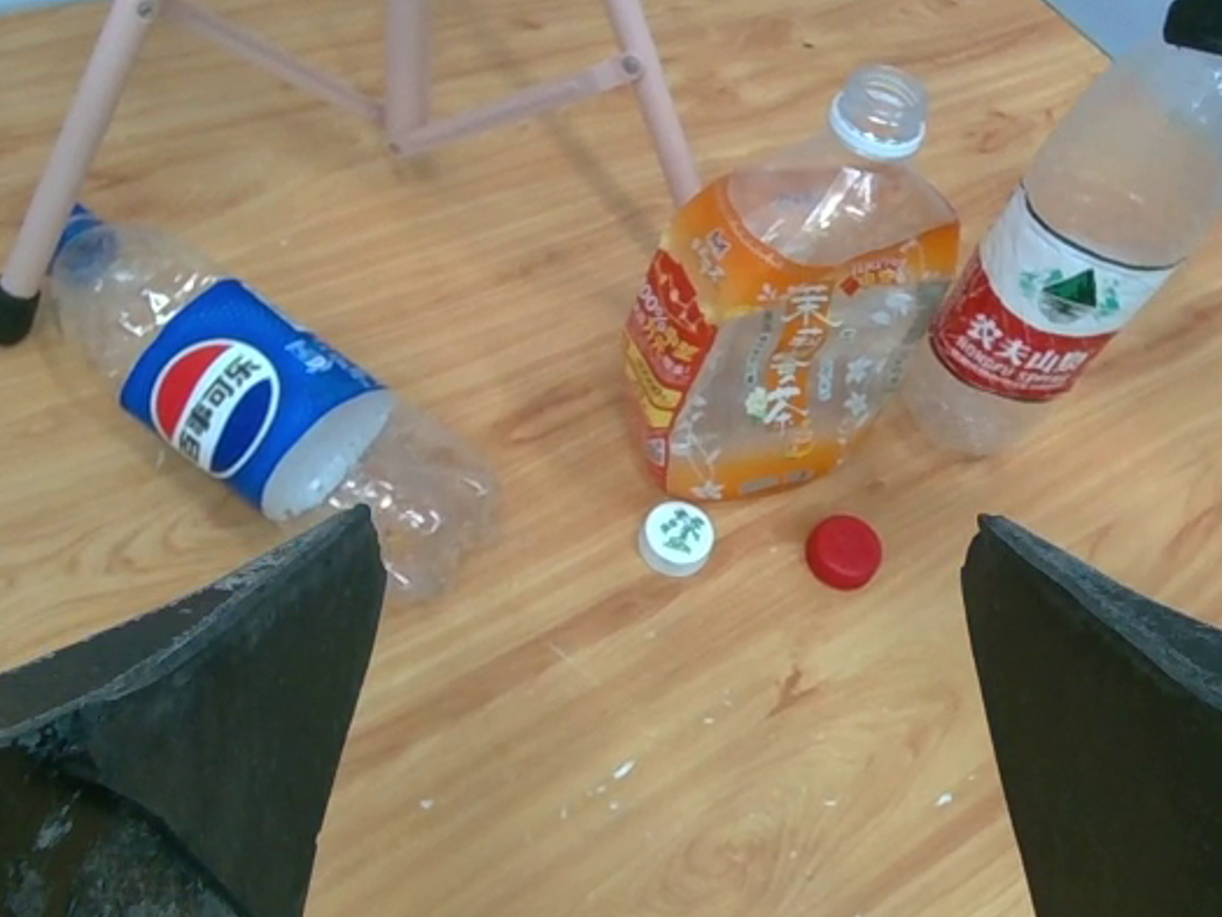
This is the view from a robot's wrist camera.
whats closer to the camera the orange bottle at (805,262) or the white cap at (675,537)
[A] the orange bottle
[B] the white cap
A
whats closer to the camera the red cap at (847,549) or the Pepsi bottle at (248,395)
[A] the red cap
[B] the Pepsi bottle
B
I'd like to know the width of the Pepsi bottle at (248,395).
[A] 6.3cm
[B] 3.6cm
A
For the log: distance between the orange bottle at (805,262) and the white cap at (675,537)?
[A] 6.9cm
[B] 3.5cm
[C] 13.6cm
C
The red cap at (847,549) from the Pepsi bottle at (248,395), distance?
[A] 24.6cm
[B] 36.4cm
A
